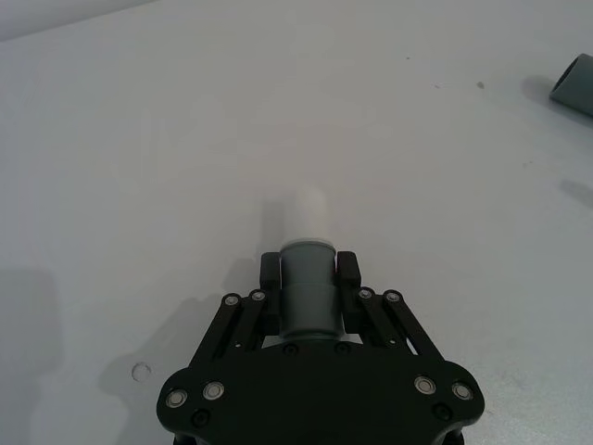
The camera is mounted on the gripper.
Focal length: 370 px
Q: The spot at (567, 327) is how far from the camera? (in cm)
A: The depth of the spot at (567, 327) is 17.5 centimeters.
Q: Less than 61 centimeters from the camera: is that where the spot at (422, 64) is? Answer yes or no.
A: Yes
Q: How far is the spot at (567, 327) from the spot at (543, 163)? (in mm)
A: The vector from the spot at (567, 327) to the spot at (543, 163) has a length of 102 millimeters.
